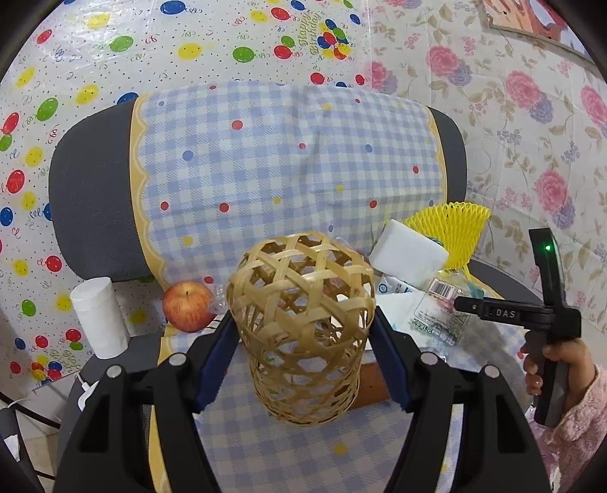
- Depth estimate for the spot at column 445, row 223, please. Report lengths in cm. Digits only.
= 31.0
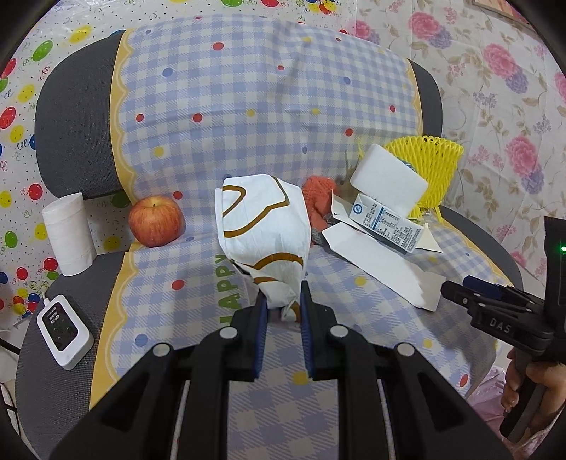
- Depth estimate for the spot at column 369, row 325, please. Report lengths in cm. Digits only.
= 17.5
